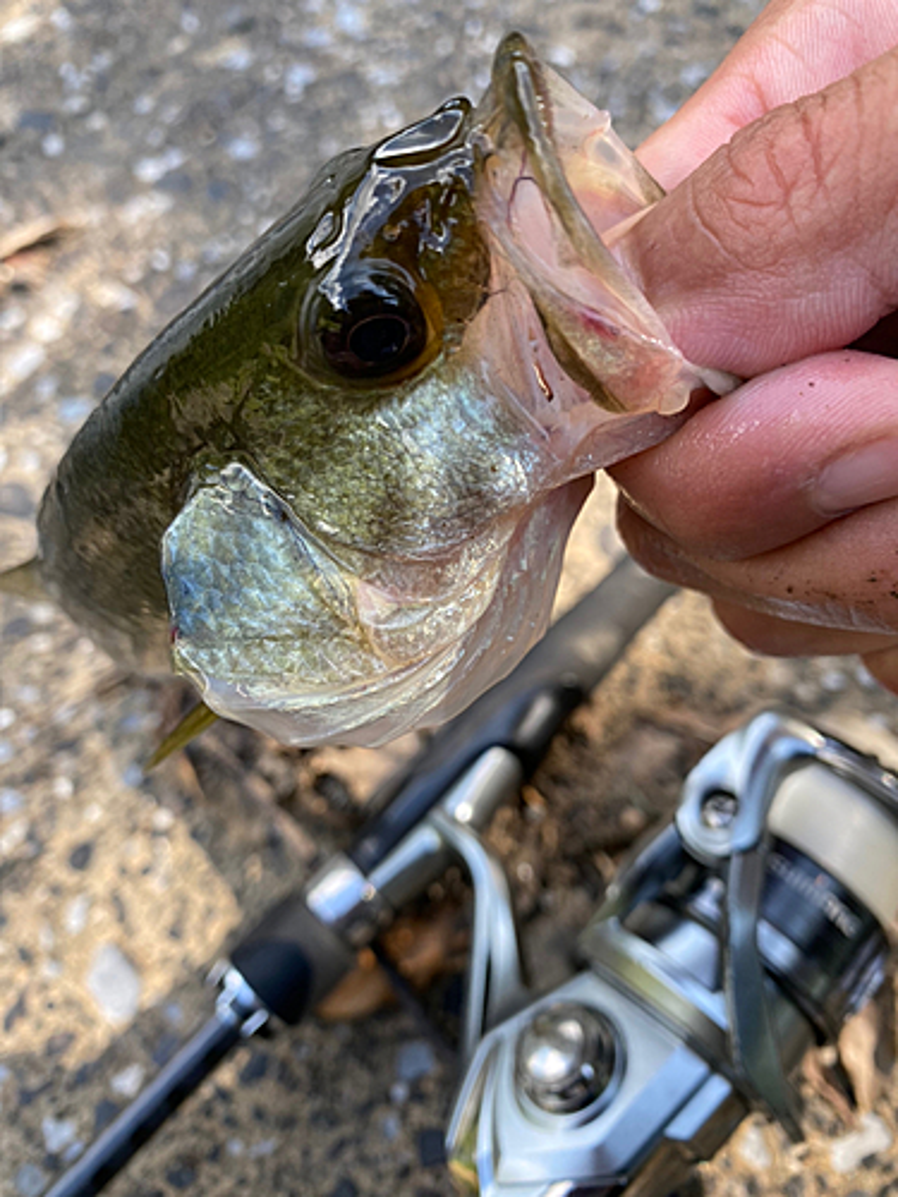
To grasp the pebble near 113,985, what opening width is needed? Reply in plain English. Maybe 0.010 meters.
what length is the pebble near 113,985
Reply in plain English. Somewhere around 0.015 meters.
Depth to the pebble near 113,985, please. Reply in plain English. It's about 0.244 meters away.
